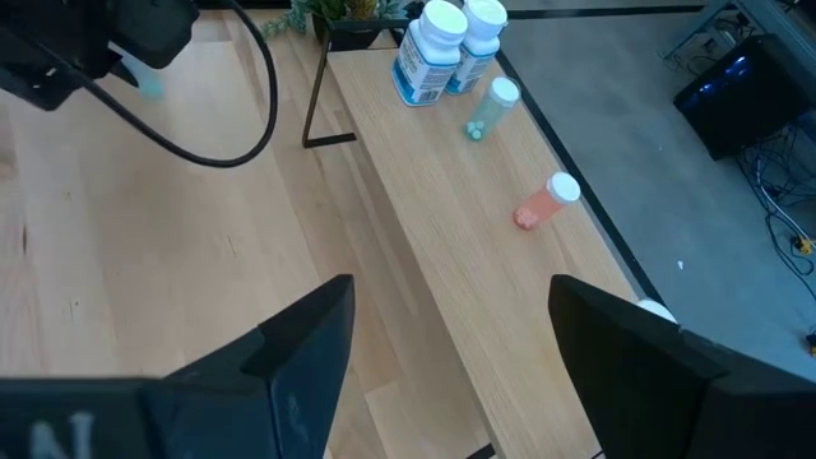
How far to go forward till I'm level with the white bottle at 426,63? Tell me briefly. 27.7 cm or so.
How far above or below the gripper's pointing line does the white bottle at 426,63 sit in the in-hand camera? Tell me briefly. A correction of 6.1 cm up.
